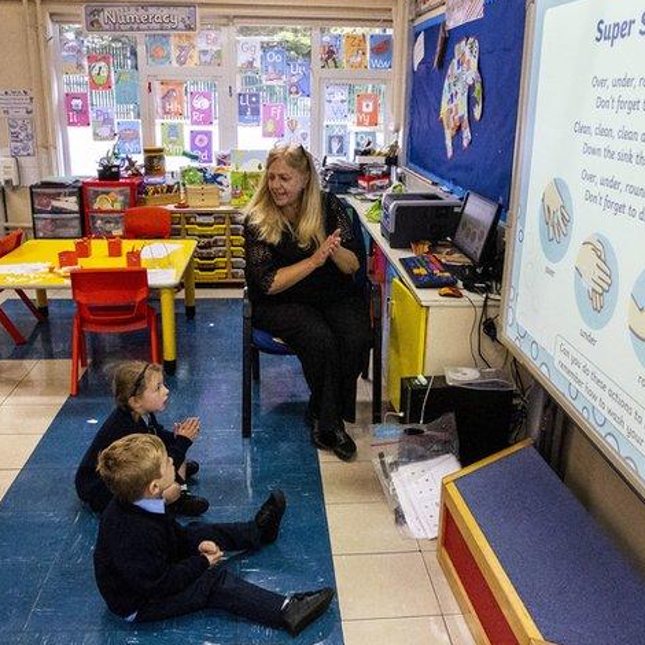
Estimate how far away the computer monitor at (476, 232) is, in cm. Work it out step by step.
Edge pixels: (488, 198), (469, 260)
Actual size ≈ 31.1 cm
Size in pixels = √((488 − 469)² + (260 − 198)²) = 65 px
Focal length ≈ 740 px
Depth = focal length × actual size ÷ size in pixels = 740 × 31.1 ÷ 65 = 354.1 cm
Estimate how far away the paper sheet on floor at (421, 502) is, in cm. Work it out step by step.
Edge pixels: (426, 459), (426, 540)
Actual size ≈ 31.9 cm
Size in pixels = 540 − 459 = 81 px
Depth = focal length × actual size ÷ size in pixels = 740 × 31.9 ÷ 81 = 291.4 cm
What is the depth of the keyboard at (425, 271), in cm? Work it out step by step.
Edge pixels: (400, 259), (456, 283)
Actual size ≈ 27.8 cm
Size in pixels = √((456 − 400)² + (283 − 259)²) = 61 px
Depth = focal length × actual size ÷ size in pixels = 740 × 27.8 ÷ 61 = 337.2 cm
